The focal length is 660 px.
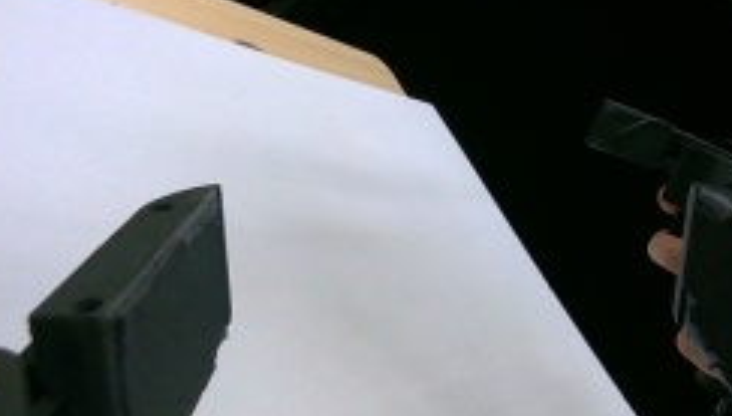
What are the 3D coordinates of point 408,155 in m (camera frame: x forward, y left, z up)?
(0.634, -0.042, 0.052)

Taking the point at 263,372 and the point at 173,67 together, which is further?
the point at 173,67

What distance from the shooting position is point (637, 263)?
3.626ft

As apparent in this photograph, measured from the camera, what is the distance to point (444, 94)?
137.8cm

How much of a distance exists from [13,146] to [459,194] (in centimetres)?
43.4

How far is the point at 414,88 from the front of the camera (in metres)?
1.431

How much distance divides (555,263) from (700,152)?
1.000 m

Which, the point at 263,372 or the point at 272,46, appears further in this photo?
the point at 272,46

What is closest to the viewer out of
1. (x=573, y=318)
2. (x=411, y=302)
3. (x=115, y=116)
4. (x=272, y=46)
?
(x=115, y=116)

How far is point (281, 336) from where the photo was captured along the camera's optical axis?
0.367 meters

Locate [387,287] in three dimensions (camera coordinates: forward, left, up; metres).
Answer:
(0.467, -0.016, -0.056)

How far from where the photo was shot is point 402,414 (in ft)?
1.294

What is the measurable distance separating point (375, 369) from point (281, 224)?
10.9cm

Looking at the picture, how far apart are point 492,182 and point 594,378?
707 mm

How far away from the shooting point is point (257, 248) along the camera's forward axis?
400 mm

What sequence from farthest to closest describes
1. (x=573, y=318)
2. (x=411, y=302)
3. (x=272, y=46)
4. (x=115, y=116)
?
(x=573, y=318) > (x=272, y=46) > (x=411, y=302) > (x=115, y=116)

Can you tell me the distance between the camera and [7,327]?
0.268 m

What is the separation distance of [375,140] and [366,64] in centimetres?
18.3

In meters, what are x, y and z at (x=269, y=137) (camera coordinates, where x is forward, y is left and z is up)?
(0.485, 0.070, 0.052)

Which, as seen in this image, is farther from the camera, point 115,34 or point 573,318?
point 573,318

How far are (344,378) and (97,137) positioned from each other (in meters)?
0.193

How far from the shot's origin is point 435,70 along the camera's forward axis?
139.6 centimetres

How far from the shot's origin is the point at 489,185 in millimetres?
1292
